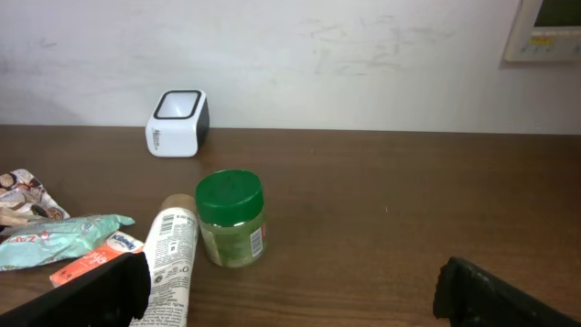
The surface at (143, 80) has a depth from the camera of 61 centimetres.
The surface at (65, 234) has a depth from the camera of 30 centimetres.
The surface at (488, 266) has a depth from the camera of 31 centimetres.
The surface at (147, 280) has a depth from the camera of 10 centimetres.
